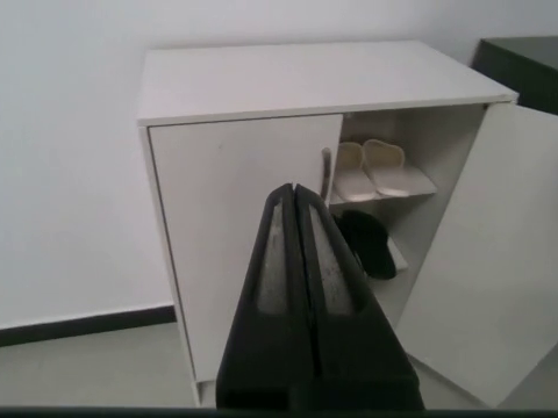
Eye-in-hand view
What margin of depth does the surface at (x=129, y=359) have over the surface at (x=438, y=249)?
Roughly 11.2 inches farther from the camera.
What margin of depth does the surface at (x=223, y=298) have over the surface at (x=200, y=239)?
Roughly 4.2 inches farther from the camera.
What margin of depth does the surface at (x=441, y=28) have over the surface at (x=530, y=224)?
Roughly 5.9 inches farther from the camera.
need distance the surface at (x=288, y=55) to the surface at (x=129, y=359)
About 35.1 inches apart.
distance the surface at (x=530, y=224) and the surface at (x=223, y=298)
I get 20.7 inches.
What distance separates the surface at (x=288, y=55) from the camera?
That's 25.9 inches.
Distance, the surface at (x=200, y=239) to the surface at (x=441, y=28)?
My estimate is 25.1 inches.
